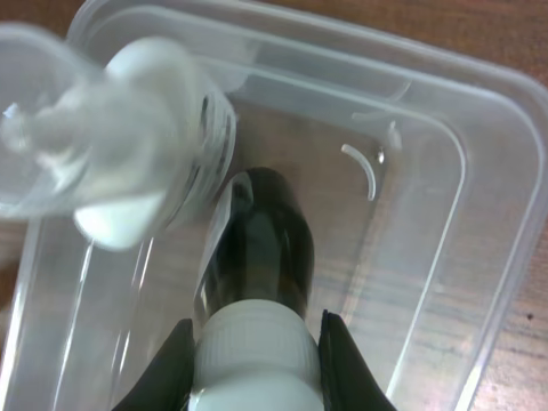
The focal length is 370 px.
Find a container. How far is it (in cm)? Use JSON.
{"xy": [425, 215], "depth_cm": 19.1}
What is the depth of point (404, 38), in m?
0.183
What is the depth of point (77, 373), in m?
0.224
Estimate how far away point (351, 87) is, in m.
0.188
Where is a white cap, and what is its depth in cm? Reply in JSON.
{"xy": [257, 360], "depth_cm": 7.1}
